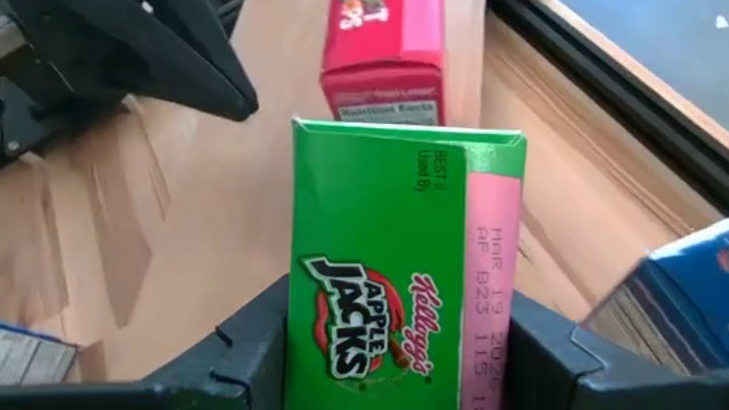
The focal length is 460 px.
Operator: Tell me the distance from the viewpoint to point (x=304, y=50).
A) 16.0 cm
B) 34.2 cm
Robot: B
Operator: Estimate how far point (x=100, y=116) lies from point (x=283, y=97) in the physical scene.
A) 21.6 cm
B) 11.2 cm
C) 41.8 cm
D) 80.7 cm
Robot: A
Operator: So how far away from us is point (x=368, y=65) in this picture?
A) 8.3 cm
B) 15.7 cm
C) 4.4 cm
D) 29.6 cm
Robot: B
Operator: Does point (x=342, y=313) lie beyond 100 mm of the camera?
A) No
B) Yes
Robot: A
